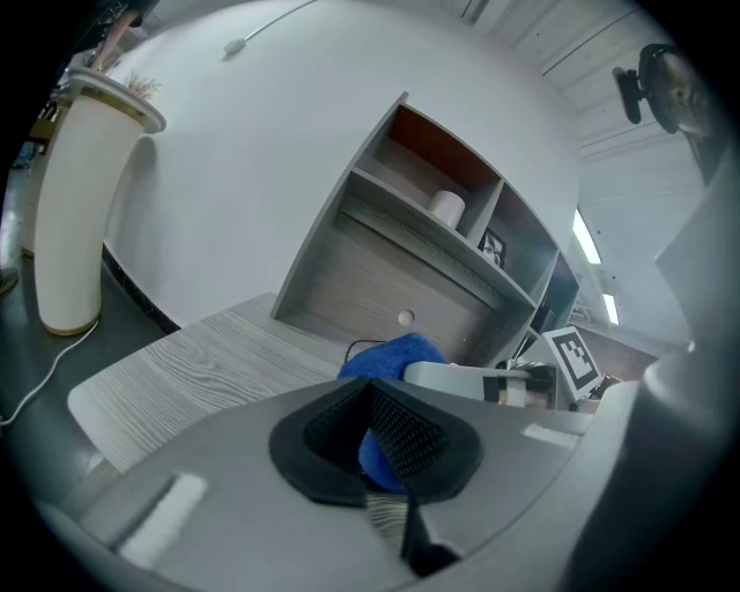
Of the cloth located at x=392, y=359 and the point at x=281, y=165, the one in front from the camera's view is the cloth located at x=392, y=359.
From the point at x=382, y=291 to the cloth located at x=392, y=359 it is 34 cm.
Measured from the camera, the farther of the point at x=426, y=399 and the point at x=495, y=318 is the point at x=495, y=318.
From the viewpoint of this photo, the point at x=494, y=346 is 49 cm away.
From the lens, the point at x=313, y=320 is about 43 cm away.
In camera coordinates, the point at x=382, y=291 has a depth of 48 cm.
